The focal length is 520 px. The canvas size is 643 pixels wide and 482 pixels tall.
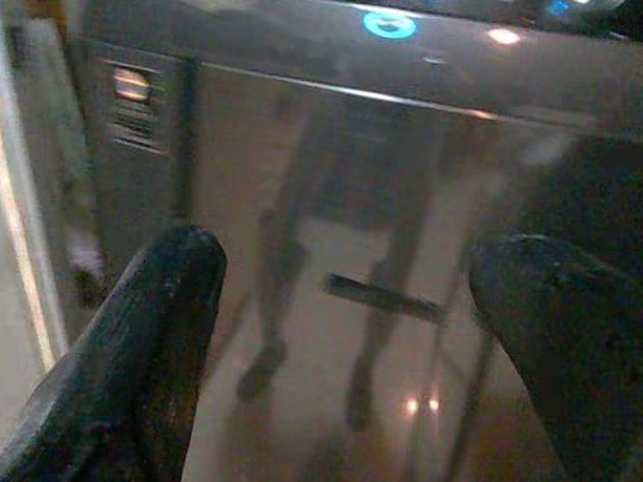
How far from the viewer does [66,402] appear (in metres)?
0.059

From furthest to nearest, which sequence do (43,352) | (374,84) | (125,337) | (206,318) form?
(43,352), (374,84), (206,318), (125,337)

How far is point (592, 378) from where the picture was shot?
0.071m

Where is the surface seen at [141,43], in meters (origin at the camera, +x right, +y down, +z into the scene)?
(-0.129, -0.142, 0.367)

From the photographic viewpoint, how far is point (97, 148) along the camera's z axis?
0.423 m

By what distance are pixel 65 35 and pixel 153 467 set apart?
1.365 ft

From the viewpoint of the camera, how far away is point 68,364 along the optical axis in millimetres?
64

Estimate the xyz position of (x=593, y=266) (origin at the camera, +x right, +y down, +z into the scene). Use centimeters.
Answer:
(4.2, 0.4, 8.1)

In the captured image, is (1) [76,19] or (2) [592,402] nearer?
(2) [592,402]

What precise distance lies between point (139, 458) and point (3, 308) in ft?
1.467

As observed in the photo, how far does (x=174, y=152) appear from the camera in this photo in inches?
15.70

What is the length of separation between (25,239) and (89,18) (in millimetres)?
188

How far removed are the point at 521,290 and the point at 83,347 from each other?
2.61 inches

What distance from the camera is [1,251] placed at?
416mm

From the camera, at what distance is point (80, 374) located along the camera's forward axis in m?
0.062

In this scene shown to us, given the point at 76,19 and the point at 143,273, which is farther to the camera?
the point at 76,19

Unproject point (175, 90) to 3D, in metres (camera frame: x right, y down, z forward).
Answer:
(-0.105, -0.109, 0.372)

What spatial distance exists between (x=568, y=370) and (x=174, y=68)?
0.350 metres

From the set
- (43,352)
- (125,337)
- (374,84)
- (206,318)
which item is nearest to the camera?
(125,337)

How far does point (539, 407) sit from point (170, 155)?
0.363 m

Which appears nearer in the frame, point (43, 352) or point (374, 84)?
point (374, 84)

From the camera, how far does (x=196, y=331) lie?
0.269 feet

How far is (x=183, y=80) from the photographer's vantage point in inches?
14.43
